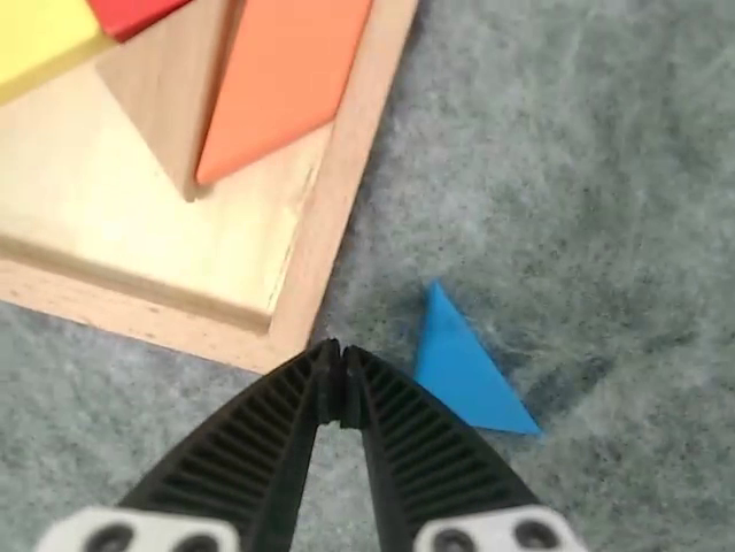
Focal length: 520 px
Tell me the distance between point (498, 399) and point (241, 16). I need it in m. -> 0.107 m
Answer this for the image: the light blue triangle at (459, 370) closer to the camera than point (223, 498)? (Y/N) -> N
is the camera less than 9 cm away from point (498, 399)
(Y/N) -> N
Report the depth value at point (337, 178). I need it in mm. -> 119 mm
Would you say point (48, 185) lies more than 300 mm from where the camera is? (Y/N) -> N
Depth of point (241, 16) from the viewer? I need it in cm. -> 11.2 cm
